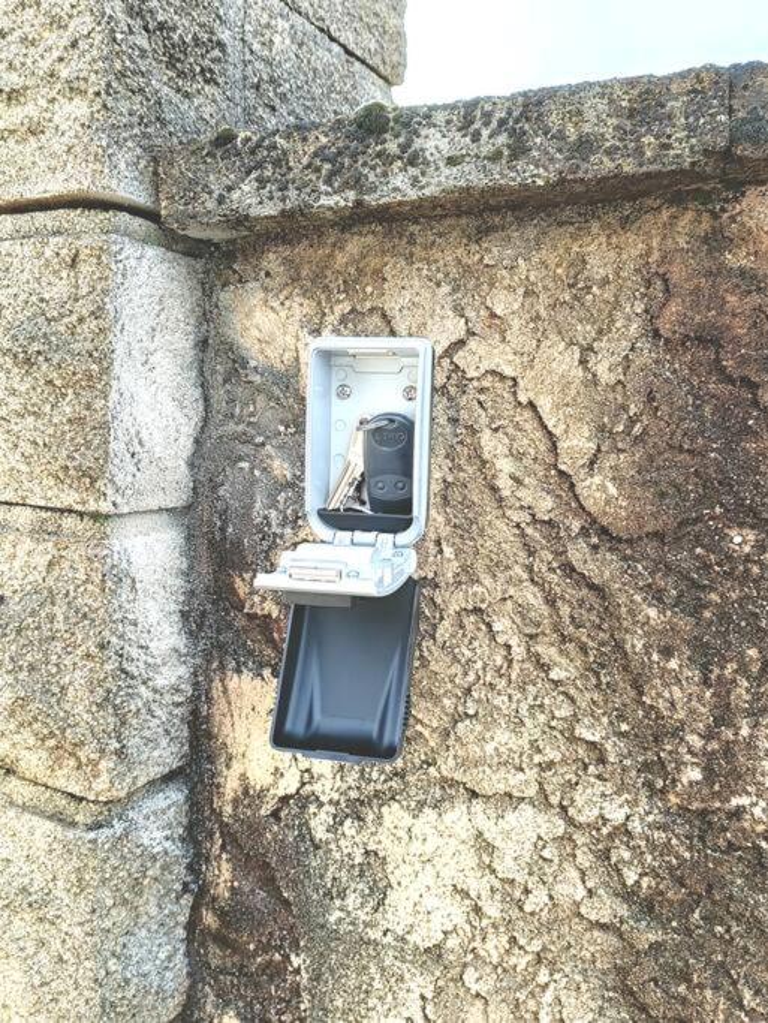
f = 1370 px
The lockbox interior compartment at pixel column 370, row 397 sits 0.783 meters from the camera.
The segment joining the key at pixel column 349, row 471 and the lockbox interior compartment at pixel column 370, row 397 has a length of 0.044 meters.
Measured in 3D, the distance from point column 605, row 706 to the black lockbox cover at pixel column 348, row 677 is 0.147 meters.
